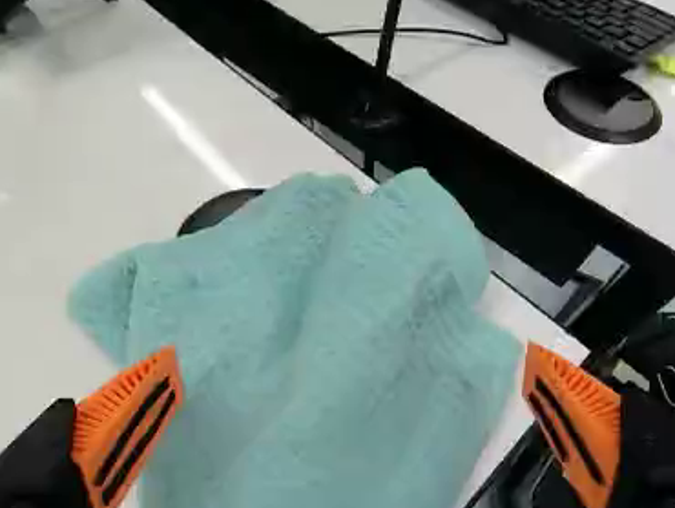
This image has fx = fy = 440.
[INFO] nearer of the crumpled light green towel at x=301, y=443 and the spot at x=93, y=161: crumpled light green towel at x=301, y=443
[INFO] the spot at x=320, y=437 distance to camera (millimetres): 161
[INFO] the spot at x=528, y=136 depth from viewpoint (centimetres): 32
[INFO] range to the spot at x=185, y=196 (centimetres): 30
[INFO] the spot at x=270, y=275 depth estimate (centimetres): 21
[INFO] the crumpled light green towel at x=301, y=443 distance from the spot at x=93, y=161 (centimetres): 26
